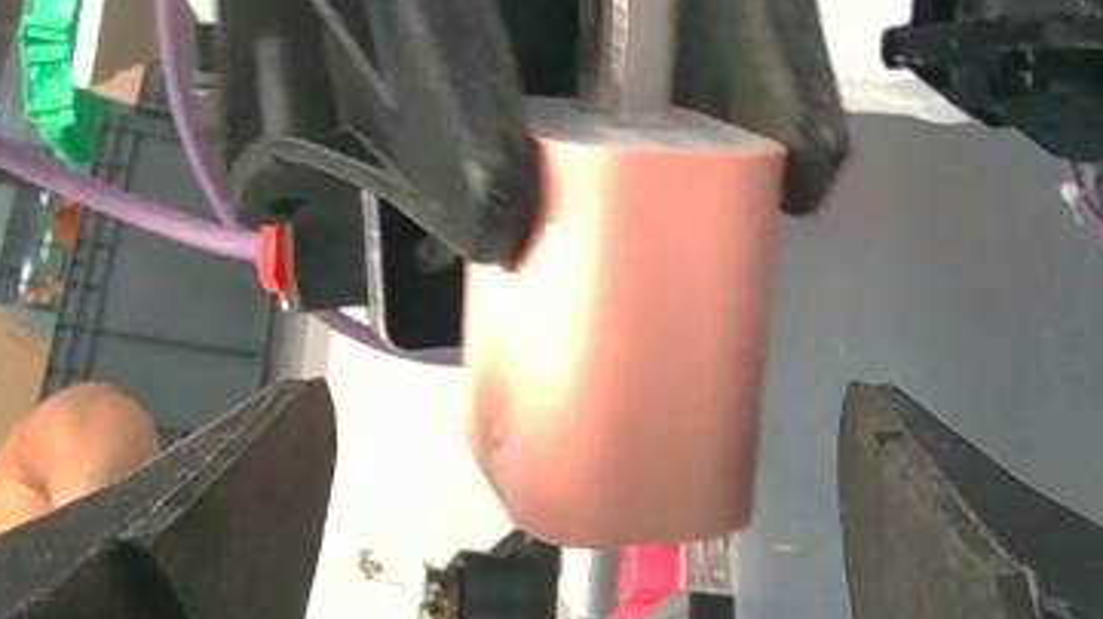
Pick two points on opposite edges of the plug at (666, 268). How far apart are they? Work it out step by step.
Physical span ≈ 2.5 cm
Opposite edges: (522, 252), (774, 280)
Span in the image = √((774 − 522)² + (280 − 252)²) = 254 px
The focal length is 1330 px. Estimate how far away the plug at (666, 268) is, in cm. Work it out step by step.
Depth = focal length × physical span ÷ span in the image = 1330 × 2.5 ÷ 254 = 13.1 cm
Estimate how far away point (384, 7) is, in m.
0.146
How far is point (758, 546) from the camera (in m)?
0.780
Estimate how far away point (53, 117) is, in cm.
222.1
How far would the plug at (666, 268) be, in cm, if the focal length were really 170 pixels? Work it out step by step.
Depth = focal length × physical span ÷ span in the image = 170 × 2.5 ÷ 254 = 1.7 cm
